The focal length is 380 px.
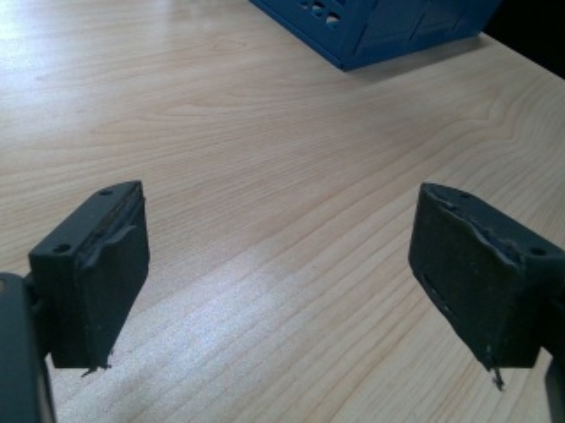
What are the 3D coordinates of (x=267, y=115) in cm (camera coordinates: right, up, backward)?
(-1.0, 6.3, -25.1)

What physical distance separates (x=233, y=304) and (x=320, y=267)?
4.7 centimetres

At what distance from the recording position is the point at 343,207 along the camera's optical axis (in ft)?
0.709

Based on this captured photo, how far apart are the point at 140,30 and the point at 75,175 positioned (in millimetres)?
151

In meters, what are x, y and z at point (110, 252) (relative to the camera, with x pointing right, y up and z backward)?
(-0.037, -0.009, -0.081)

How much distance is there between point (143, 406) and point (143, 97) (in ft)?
0.573

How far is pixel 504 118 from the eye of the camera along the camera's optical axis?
0.338 m

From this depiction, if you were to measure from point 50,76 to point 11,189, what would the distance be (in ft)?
0.296

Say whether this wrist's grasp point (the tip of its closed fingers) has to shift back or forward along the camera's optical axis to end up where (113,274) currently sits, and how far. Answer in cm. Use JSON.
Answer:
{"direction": "back", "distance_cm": 2.5}

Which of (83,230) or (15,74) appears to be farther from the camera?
(15,74)

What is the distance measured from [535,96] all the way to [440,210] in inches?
14.84

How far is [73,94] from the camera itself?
0.704 ft

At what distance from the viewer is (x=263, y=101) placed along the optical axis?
0.854ft

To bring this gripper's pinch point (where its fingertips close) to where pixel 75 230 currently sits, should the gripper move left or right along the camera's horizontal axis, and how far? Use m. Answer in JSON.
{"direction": "left", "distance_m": 0.040}

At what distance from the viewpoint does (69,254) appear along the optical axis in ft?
0.223

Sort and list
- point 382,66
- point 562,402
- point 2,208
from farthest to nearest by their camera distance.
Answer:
point 382,66 → point 2,208 → point 562,402

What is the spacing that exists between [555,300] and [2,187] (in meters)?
0.200

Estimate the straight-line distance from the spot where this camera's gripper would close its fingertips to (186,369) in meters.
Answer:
0.078

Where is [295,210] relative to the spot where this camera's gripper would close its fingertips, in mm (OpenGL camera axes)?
(10, -4, -97)

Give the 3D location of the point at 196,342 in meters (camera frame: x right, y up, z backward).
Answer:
(-0.033, -0.051, -0.146)

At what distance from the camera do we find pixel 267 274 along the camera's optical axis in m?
0.175

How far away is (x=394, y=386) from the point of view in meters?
0.158

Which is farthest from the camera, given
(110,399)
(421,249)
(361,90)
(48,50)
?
(361,90)

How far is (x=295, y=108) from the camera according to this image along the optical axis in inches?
10.45

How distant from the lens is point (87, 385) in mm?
126

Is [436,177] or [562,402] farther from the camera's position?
[436,177]

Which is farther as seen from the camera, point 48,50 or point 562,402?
point 48,50
